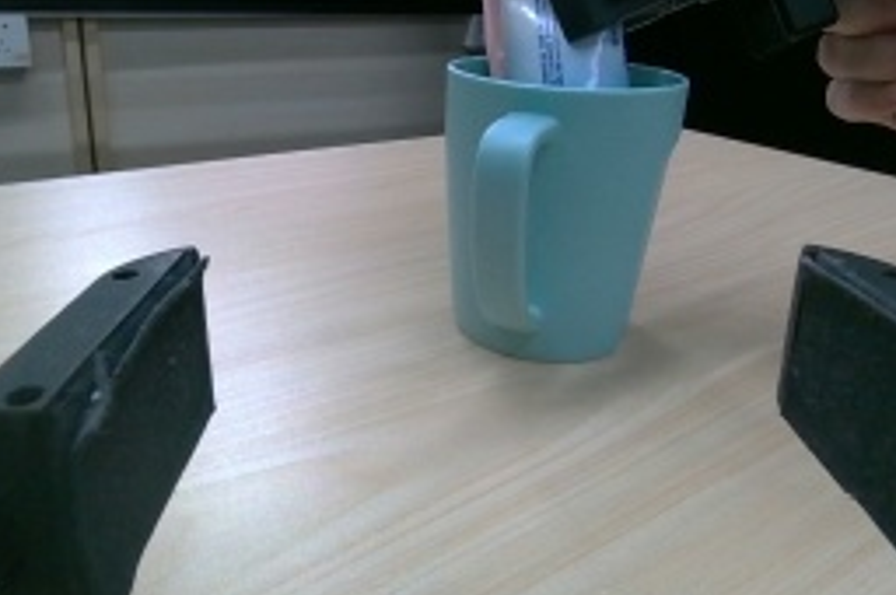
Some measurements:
Estimate the mug's real width, not how big it looks in the image. [cm] -> 7.1
